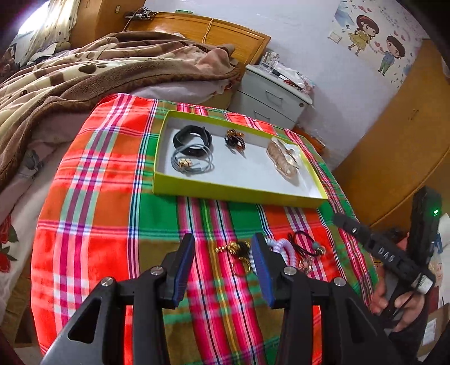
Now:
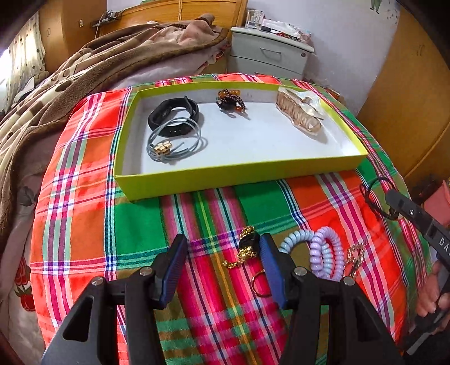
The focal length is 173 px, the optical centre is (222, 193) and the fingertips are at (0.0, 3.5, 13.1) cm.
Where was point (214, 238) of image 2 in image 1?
[211, 232]
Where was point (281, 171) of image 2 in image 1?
[262, 198]
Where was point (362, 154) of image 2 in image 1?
[324, 198]
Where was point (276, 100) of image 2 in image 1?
[267, 146]
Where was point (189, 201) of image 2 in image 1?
[197, 204]
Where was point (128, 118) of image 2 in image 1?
[161, 131]
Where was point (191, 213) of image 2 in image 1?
[198, 212]
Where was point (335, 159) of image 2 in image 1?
[302, 198]
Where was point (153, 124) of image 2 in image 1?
[177, 142]
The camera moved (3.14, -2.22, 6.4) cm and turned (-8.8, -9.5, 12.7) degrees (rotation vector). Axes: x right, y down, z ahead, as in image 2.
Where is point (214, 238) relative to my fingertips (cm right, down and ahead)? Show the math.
In image 1: (211, 232)
Lens distortion: small
Without the rotation = (211, 232) rotated by (8.8, 9.5, -12.7) degrees = (245, 203)
Parallax in y = 203 - 238 = -35 px
Pixels from centre = 203 - 193 = 10 px
Depth = (focal length × move down - pixels from centre × move ahead) / parallax = (173 × (-2.22) - 10 × 6.4) / (-35) = (-384.06 - 64) / (-35) = -448.06 / (-35) = 12.8 cm
Right of the camera = (x - centre x) × depth / focal length = (214 - 222) × 12.8 / 173 = -0.6 cm
Down from the camera = (y - centre y) × depth / focal length = (238 - 193) × 12.8 / 173 = 3.3 cm
Offset = (right, down, depth) - fingertips = (-0.6, 3.3, 12.8) - (0.0, 3.5, 13.1) = (-0.6, -0.2, -0.3) cm
Would closing now pinch that exact spot? yes
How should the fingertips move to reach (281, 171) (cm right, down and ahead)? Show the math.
In image 1: (262, 198)
Lens distortion: too large to triangulate
Depth ≈ 14.5 cm
Right of the camera ≈ 5.2 cm
Down from the camera ≈ -1.9 cm
Offset = (right, down, depth) - fingertips = (5.2, -1.9, 14.5) - (0.0, 3.5, 13.1) = (5.2, -5.4, 1.4) cm
Would closing now pinch that exact spot? no
